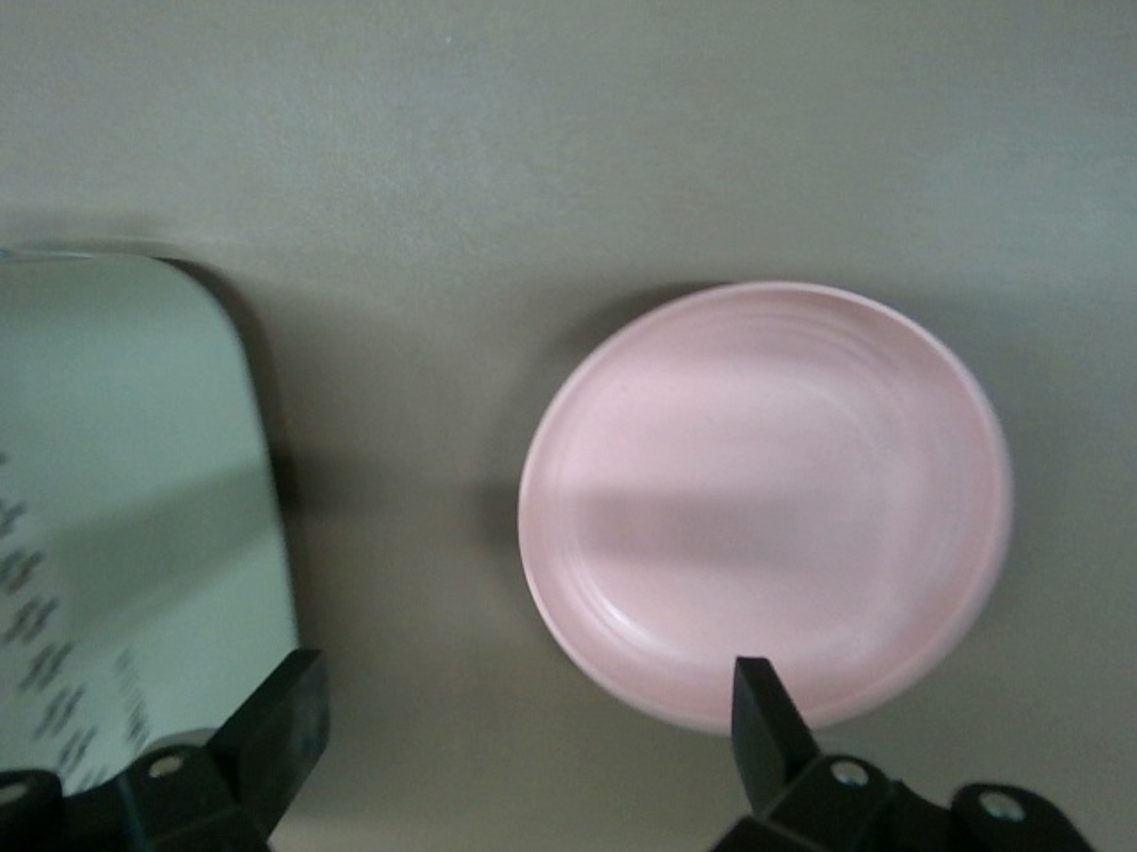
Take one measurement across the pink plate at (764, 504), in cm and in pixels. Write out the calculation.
True size: about 20.6 cm
Edges: (517, 523), (1012, 489)
Size in pixels = sqrt((1012 - 517)^2 + (523 - 489)^2) = 496 px
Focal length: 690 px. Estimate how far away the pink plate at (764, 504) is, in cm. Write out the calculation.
Depth = focal length * true size / size in pixels = 690 * 20.6 / 496 = 28.7 cm
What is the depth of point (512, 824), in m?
0.36
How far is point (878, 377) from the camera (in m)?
0.28
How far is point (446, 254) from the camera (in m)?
0.28
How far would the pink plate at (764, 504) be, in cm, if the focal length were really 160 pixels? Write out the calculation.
Depth = focal length * true size / size in pixels = 160 * 20.6 / 496 = 6.6 cm
